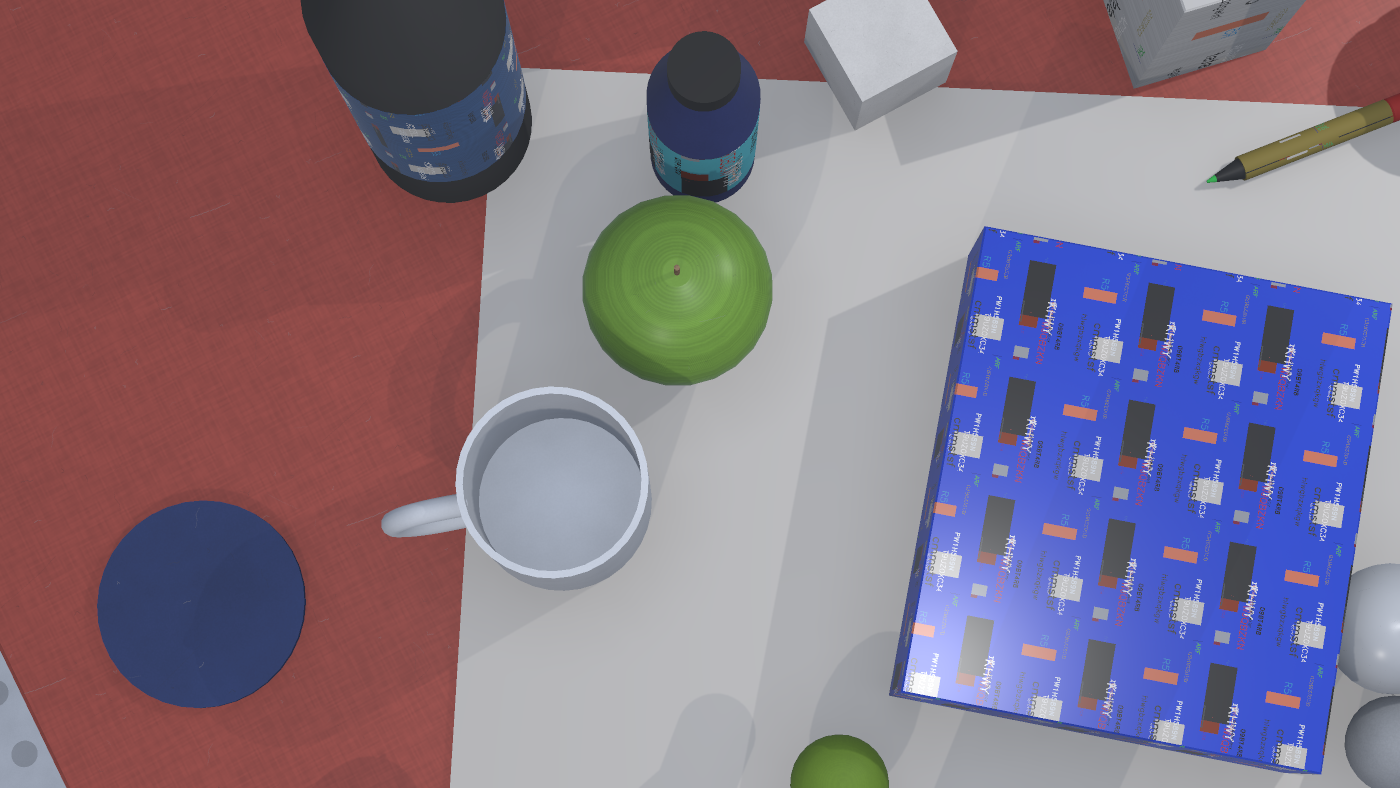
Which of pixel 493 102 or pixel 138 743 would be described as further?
pixel 138 743

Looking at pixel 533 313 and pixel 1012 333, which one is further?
pixel 533 313

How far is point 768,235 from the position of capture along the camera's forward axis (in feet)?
3.49

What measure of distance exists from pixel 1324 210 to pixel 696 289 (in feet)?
1.00

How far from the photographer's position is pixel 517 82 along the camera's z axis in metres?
0.99

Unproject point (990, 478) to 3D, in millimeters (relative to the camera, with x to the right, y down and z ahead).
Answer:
(124, 36, 986)

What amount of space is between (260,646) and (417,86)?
0.29 meters

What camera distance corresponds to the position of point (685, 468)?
1.05 metres

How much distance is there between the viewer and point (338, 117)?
1075 mm

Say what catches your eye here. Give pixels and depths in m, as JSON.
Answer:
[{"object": "marker", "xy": [1311, 140], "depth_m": 1.060}, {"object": "coaster", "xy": [201, 604], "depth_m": 1.037}]

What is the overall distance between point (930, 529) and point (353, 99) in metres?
0.30

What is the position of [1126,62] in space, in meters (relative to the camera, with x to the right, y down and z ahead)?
(0.198, -0.154, 1.077)

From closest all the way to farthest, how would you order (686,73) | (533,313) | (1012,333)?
1. (686,73)
2. (1012,333)
3. (533,313)

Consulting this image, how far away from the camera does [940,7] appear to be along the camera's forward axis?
1.08 meters

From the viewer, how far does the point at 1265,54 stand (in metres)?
1.08

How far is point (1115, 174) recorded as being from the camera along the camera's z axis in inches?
42.11

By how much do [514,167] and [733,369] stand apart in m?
0.14

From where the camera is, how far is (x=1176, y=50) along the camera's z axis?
102.8cm
